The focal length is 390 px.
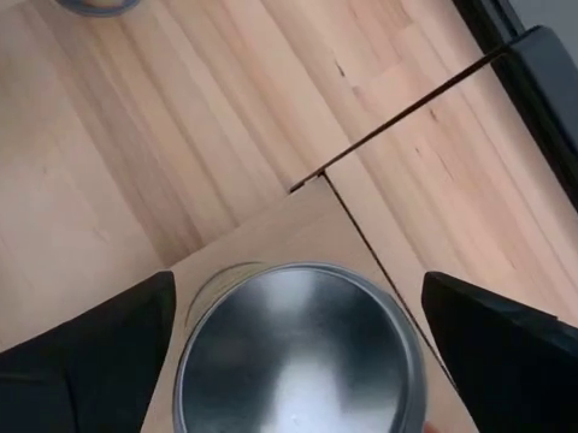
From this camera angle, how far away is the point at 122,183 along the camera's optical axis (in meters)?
0.230

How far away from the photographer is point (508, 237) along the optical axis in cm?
29.0

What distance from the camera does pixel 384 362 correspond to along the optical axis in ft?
0.521

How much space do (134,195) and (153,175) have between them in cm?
1.7

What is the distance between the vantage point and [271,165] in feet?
0.832

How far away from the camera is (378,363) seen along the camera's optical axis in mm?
159

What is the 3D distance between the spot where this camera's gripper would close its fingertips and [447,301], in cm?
3.6

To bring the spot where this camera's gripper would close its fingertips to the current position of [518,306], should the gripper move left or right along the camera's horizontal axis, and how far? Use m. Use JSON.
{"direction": "right", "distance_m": 0.044}

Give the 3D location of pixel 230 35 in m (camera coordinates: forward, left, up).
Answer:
(0.257, 0.039, 0.120)

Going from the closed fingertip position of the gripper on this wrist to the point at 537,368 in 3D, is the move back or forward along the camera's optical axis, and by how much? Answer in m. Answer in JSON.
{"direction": "back", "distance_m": 0.039}

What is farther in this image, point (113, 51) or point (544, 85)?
point (544, 85)

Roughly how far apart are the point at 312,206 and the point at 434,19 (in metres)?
0.190

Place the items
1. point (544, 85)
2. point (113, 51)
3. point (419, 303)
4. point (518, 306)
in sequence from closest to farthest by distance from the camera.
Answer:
1. point (518, 306)
2. point (113, 51)
3. point (419, 303)
4. point (544, 85)

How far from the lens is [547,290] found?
11.56 inches

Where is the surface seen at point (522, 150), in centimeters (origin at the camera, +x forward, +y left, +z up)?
(30.1, -17.4, 4.9)

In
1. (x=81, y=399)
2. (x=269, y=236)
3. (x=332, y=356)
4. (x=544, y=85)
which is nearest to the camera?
(x=81, y=399)

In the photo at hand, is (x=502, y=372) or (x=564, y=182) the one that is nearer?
(x=502, y=372)

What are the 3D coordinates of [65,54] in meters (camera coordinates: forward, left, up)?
(0.231, 0.137, 0.099)

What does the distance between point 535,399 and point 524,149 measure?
27.9 cm

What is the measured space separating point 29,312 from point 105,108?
0.127m

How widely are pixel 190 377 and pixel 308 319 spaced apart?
50mm

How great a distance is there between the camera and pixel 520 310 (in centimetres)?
8.1

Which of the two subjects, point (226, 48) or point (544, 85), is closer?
point (226, 48)

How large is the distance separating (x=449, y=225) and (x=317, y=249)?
122mm

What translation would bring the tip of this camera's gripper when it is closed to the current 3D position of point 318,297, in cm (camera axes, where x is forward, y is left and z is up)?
(5.0, -0.7, -1.4)

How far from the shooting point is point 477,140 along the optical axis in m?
0.293

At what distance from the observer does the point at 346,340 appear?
0.158 m
